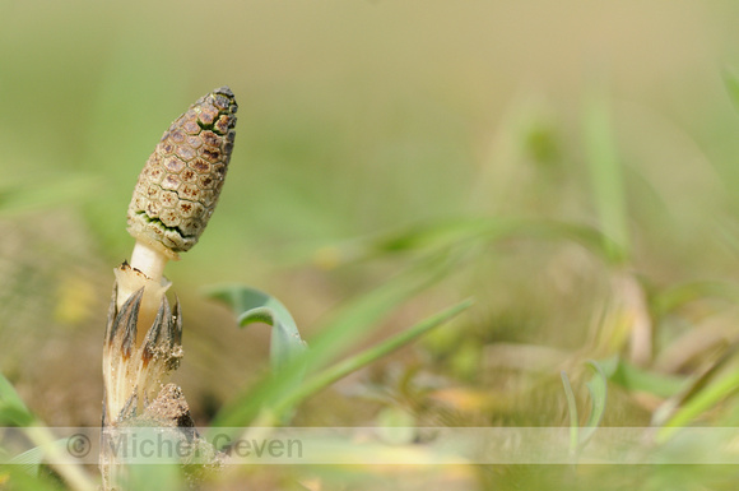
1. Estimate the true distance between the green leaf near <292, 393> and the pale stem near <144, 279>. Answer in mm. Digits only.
27
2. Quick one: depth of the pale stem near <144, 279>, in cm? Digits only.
16.8
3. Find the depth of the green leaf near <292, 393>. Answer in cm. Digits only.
17.1
